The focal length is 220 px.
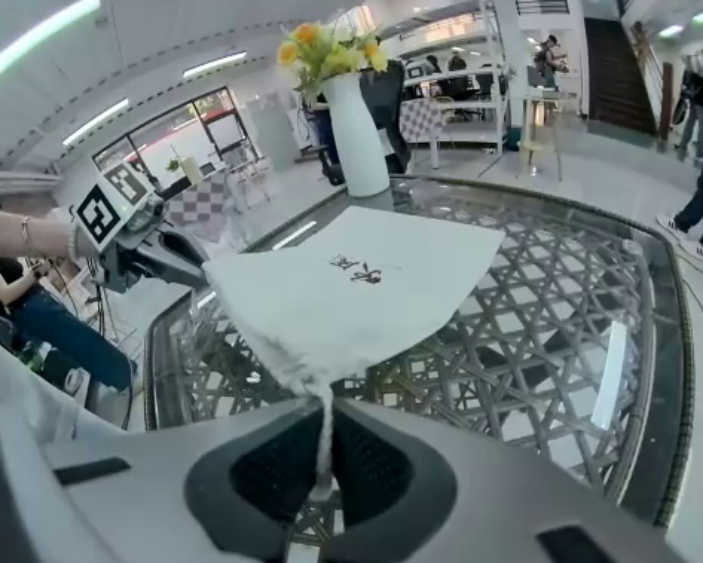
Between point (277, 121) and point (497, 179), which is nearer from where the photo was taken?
point (497, 179)

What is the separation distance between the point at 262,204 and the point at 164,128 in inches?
143.62

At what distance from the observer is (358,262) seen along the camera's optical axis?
0.287 metres

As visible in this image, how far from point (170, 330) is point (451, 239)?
0.451m

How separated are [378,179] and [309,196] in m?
2.762

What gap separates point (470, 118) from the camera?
120.74 inches

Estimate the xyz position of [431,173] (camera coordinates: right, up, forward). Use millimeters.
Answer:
(888, 1184, 2281)

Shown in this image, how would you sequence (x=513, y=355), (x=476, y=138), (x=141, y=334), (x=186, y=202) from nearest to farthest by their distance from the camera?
(x=513, y=355) → (x=186, y=202) → (x=141, y=334) → (x=476, y=138)

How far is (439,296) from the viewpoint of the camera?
0.703ft

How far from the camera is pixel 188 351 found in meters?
0.263

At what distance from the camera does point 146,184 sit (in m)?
0.214

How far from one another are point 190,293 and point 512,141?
360.3 centimetres

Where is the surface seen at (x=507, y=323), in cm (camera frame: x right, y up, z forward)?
(14.8, -3.8, 18.9)

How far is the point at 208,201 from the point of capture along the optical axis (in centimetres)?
130.4

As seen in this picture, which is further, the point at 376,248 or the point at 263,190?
the point at 263,190

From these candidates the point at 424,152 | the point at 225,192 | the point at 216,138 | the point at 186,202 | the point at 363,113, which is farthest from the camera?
the point at 216,138

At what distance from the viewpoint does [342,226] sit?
375 millimetres

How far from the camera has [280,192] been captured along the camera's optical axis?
3596 millimetres

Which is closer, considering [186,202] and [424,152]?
[186,202]

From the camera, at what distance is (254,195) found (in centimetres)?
394.7

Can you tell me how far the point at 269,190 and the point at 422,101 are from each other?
9.874 ft

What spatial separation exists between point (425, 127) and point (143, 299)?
3852mm

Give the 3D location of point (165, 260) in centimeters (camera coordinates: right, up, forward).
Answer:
(-22.4, 2.7, 22.0)
